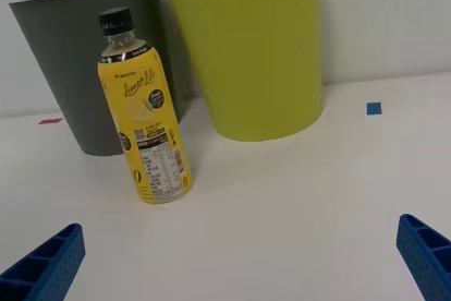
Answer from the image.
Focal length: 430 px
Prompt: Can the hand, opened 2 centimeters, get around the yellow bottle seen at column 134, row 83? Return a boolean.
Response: false

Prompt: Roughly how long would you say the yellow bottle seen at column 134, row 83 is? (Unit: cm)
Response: 20.8 centimeters

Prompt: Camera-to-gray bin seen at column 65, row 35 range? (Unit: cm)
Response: 51.0 centimeters

